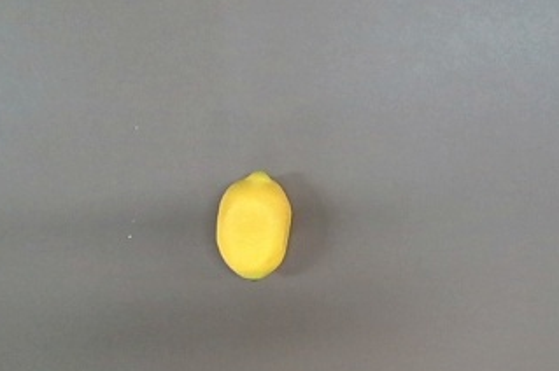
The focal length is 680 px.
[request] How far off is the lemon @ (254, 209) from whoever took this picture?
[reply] 53.7 cm
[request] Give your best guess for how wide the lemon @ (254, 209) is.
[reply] 5.7 cm
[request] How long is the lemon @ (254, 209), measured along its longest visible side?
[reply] 8.6 cm
